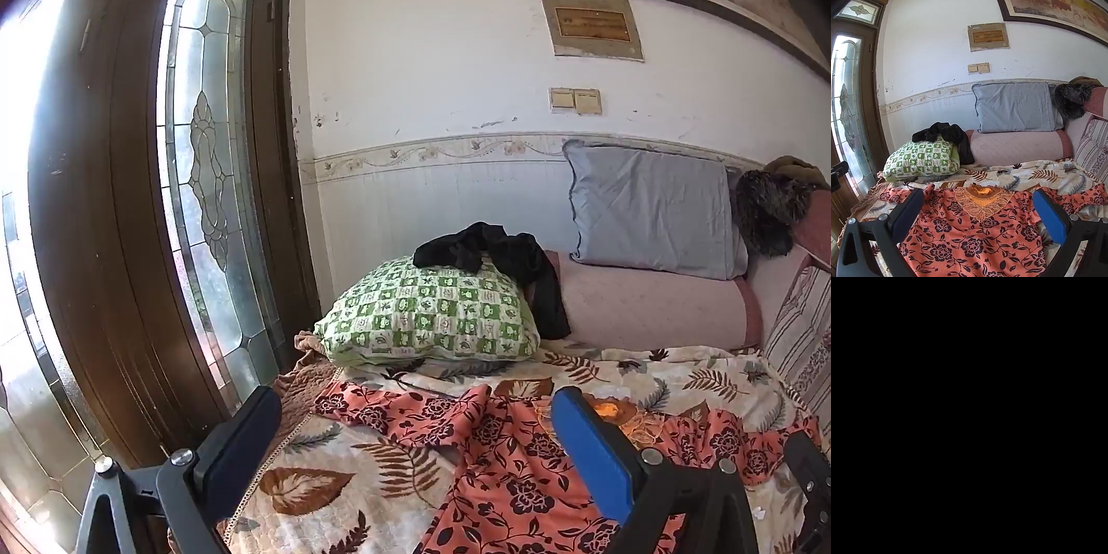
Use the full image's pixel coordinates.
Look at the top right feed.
1. nearer the camera? the leaf-print bedspread at (1039, 172) or the black garment at (943, 133)
The leaf-print bedspread.
2. depth from camera for the spot at pixel (953, 127)
Roughly 34.3in.
3. What's the camera's distance to the green checked pillow at (922, 162)?
Roughly 27.8in.
4. What is the true 3D distance from the pink bolster at (1017, 147) to the spot at pixel (912, 91)?
Roughly 40.4in.
5. How far from the camera would you say the pink bolster at (1017, 147) is?
Roughly 30.7in.
